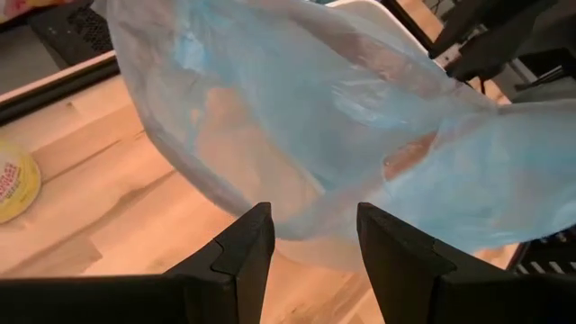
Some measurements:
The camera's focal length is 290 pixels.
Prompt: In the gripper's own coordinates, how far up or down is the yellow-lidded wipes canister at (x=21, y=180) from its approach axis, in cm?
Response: Down: 7.8 cm

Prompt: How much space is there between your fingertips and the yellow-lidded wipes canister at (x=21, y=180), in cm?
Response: Approx. 40.3 cm

